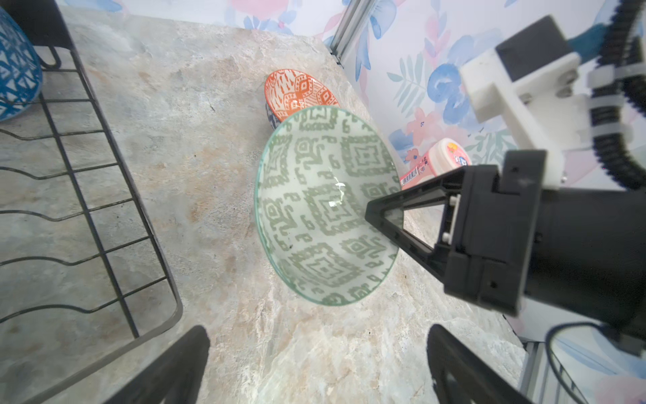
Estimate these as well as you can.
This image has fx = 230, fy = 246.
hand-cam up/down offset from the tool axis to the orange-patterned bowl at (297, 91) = Up by 0.082 m
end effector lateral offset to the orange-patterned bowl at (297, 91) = Left by 0.027 m
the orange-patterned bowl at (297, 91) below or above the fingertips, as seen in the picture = Above
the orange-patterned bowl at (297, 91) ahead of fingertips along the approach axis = 0.322 m
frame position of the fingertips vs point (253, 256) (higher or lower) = Lower
